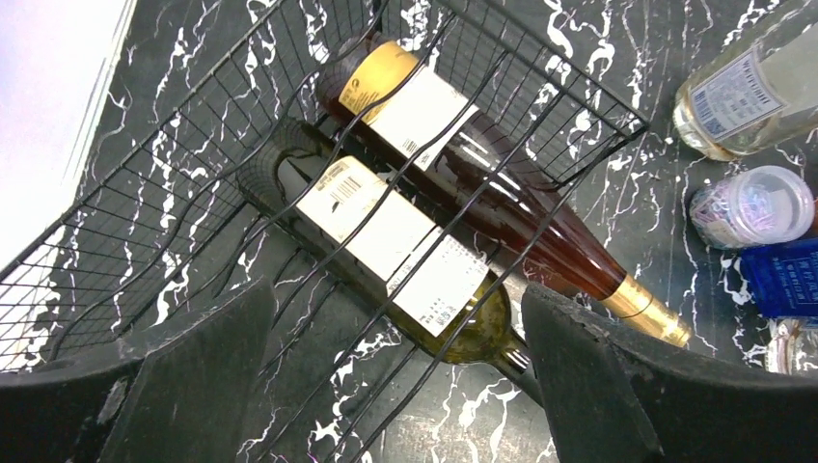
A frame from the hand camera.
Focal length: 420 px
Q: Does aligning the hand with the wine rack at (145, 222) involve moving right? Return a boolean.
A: false
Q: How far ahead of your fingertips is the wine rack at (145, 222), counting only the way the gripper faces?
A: 0.147 metres
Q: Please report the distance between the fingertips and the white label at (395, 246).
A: 0.114 metres
